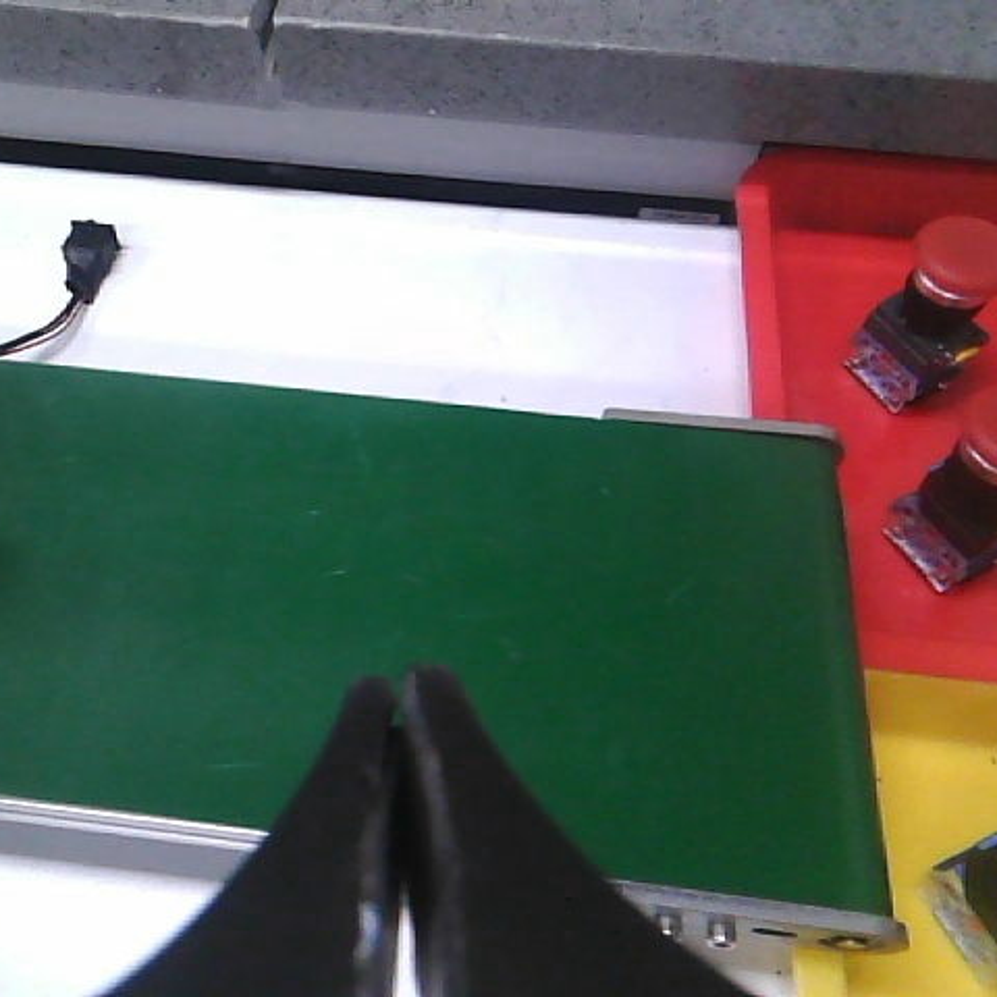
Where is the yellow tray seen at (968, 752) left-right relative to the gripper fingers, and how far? 18.8 cm right
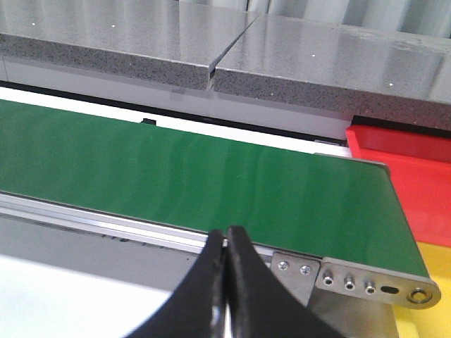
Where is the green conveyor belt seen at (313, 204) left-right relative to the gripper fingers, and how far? 7.3 cm right
